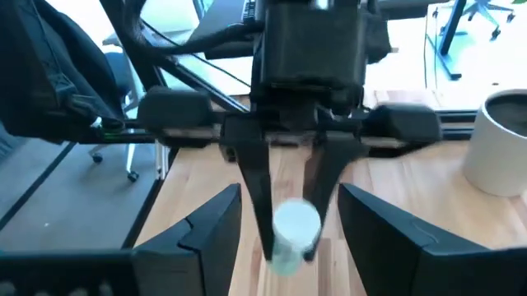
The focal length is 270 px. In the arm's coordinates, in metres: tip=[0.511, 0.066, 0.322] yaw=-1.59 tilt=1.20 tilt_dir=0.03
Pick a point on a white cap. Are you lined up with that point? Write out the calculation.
White cap: pixel (295, 217)
Spot straight below the gripper: (299, 245)
Error right in the image ≈ 0.000 m
Error up in the image ≈ 0.015 m
Image right, in the arm's axes = (cos(yaw), sin(yaw)) = (cos(-1.59), sin(-1.59)) = (-0.019, -1.000)
Image up, in the arm's axes = (-sin(yaw), cos(yaw)) = (1.000, -0.019)
Move = error right × image right + error up × image up = 0.000 × (-0.019, -1.000) + 0.015 × (1.000, -0.019) = (0.015, 0.000) m
Target = tip + move = (0.511, 0.066) + (0.015, 0.000) = (0.526, 0.066) m
Length of the move = √(0.015² + 0.000²) = 0.015 m
Lined up (within 0.02 m)? 0.015 < 0.02, so yes
